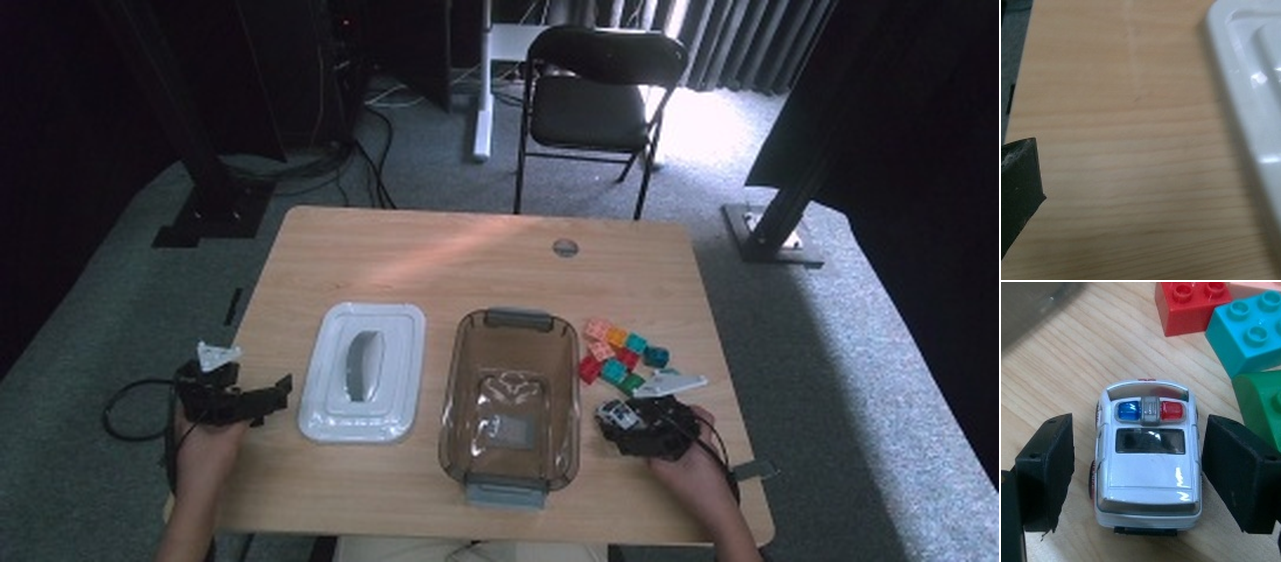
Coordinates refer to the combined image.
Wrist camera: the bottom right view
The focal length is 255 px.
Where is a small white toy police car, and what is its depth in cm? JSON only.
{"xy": [1149, 462], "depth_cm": 7.0}
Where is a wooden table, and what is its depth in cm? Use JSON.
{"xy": [1042, 370], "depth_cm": 13.7}
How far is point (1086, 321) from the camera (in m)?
0.149
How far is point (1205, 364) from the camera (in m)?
0.132
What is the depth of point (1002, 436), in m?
0.123
